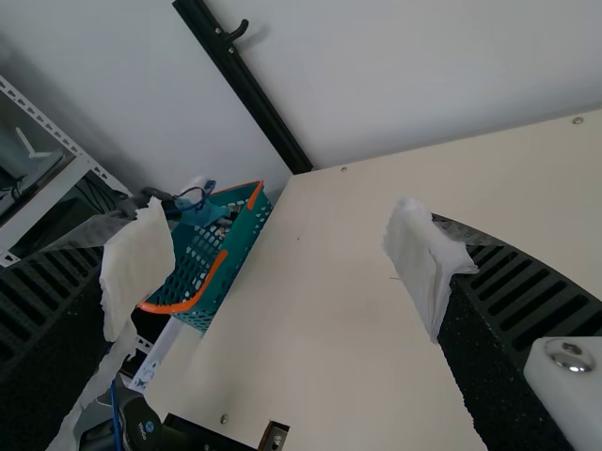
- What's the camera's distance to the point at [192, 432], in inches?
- 23.0 in
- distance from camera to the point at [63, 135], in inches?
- 45.5 in
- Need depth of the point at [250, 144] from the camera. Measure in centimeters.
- 101.9 cm
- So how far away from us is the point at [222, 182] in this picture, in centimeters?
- 121.6 cm
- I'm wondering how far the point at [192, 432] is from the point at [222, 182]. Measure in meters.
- 0.792 m
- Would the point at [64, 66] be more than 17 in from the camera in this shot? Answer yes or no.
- yes
